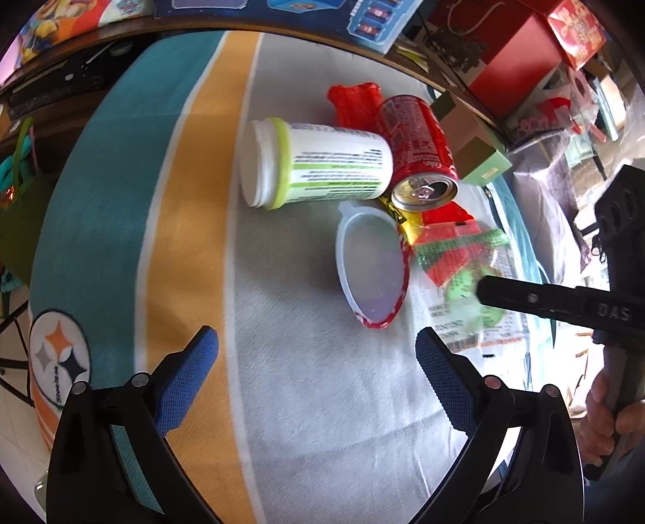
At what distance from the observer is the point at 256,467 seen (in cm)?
9.8

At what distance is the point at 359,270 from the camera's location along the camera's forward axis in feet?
0.46

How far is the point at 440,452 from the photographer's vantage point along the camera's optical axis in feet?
0.43

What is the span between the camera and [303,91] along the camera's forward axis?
0.22 meters

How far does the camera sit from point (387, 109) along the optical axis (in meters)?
0.17

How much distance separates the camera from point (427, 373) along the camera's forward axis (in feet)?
0.31

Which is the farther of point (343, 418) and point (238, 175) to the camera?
point (238, 175)

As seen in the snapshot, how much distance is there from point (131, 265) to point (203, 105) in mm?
150

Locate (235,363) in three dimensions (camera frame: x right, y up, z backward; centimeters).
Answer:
(-4.2, -5.3, -11.7)

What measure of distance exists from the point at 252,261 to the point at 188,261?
0.04 m

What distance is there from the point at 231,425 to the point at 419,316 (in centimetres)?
14.2

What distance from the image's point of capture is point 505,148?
47.2 centimetres

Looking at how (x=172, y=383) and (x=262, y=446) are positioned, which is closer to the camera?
(x=172, y=383)

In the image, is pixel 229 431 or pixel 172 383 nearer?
pixel 172 383

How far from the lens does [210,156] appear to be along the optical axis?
6.11 inches

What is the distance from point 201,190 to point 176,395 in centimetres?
12.3

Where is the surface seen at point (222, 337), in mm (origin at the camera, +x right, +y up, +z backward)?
(-49, -40, -120)

